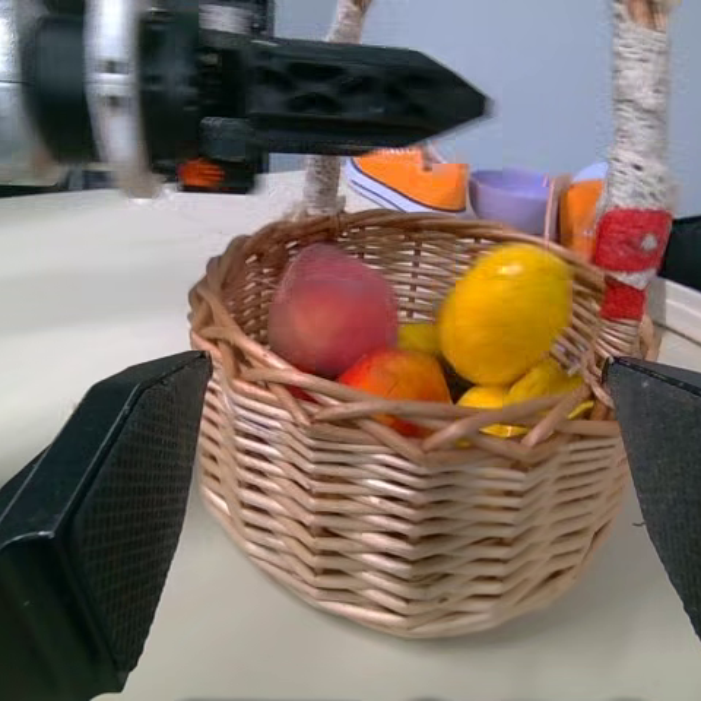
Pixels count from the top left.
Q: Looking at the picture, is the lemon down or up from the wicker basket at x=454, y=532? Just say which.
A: up
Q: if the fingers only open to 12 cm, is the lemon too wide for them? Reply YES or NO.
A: NO
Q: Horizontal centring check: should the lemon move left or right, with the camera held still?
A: left
